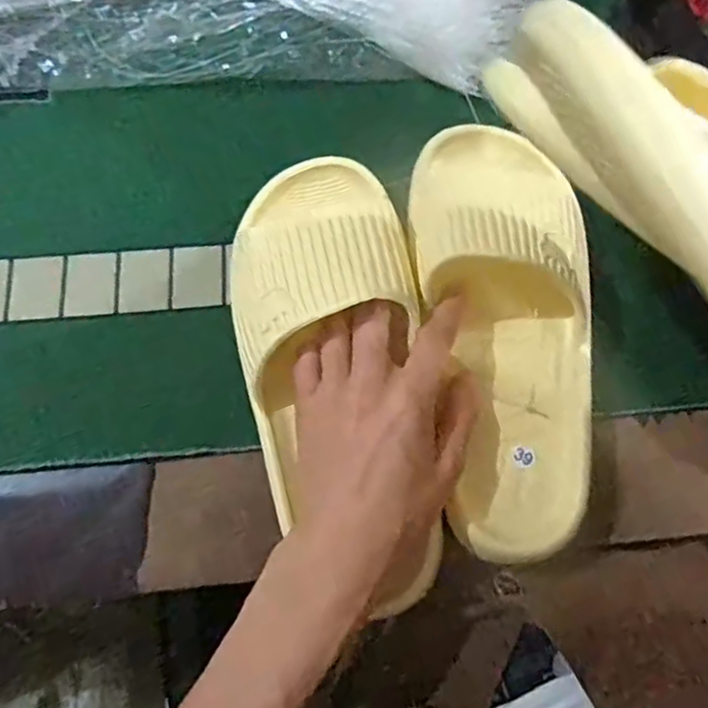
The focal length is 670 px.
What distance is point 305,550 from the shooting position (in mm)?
329

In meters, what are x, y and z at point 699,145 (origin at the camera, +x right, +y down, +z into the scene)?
(0.071, -0.043, 0.126)

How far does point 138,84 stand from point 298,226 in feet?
0.572

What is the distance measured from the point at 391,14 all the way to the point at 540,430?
0.932ft

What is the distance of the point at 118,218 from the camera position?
439 millimetres

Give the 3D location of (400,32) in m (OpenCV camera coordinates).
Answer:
(0.033, -0.216, 0.426)

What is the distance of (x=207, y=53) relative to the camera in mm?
450

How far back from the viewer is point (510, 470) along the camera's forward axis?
0.366m

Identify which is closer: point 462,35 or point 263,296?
point 263,296

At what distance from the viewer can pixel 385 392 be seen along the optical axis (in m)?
0.331

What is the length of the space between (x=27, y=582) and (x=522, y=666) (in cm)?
26.7

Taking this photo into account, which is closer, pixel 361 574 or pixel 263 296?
pixel 361 574

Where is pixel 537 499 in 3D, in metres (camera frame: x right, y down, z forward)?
(0.099, 0.074, 0.356)

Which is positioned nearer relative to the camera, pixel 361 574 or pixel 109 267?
pixel 361 574

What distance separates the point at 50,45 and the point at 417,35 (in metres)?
0.244

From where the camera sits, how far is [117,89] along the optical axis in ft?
1.472

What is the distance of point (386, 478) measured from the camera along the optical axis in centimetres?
32.1

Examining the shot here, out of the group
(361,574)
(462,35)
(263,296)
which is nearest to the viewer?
(361,574)

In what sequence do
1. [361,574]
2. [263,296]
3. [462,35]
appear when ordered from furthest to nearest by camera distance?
[462,35] > [263,296] > [361,574]

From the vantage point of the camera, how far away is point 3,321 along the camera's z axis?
0.411 m

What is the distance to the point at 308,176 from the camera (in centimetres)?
40.7

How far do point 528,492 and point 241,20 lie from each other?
14.08 inches

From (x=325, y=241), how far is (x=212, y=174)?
0.435 ft
